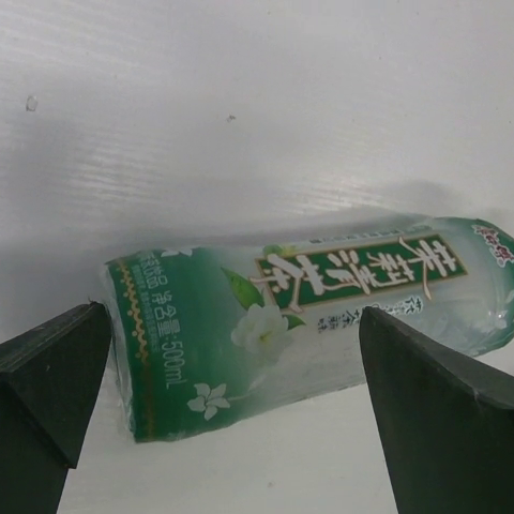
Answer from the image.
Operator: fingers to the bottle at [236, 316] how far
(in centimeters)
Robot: roughly 1.0 centimeters
